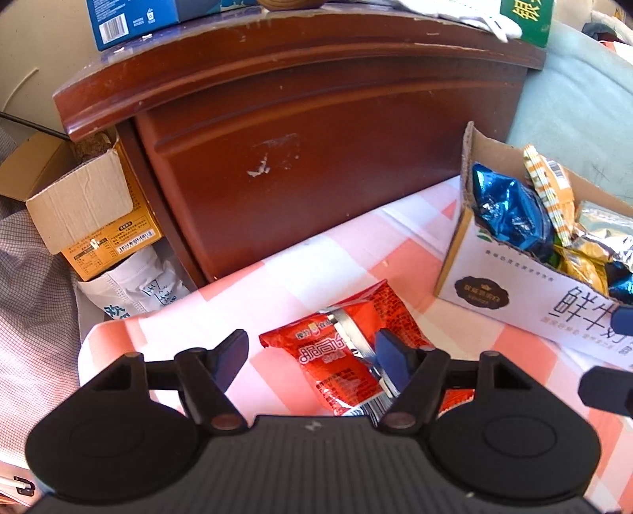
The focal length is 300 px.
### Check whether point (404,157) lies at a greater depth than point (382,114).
yes

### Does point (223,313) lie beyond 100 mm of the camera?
yes

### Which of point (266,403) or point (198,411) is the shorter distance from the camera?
point (198,411)

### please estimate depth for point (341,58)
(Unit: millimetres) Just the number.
130

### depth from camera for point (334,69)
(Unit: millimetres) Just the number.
145

